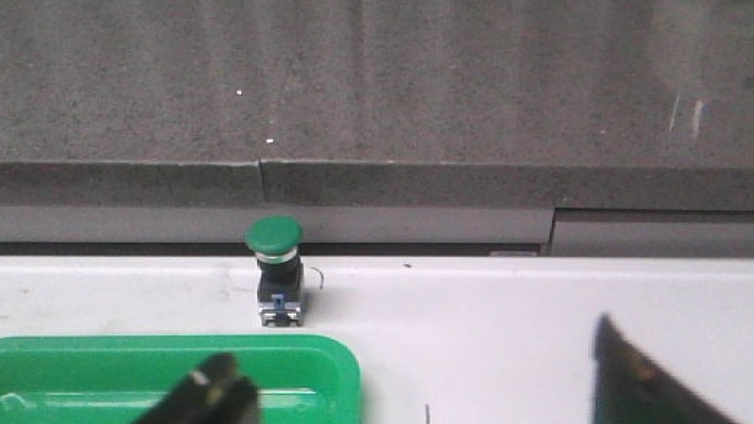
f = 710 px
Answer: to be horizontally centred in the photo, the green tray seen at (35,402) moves right.
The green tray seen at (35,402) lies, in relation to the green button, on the left side of it in the image.
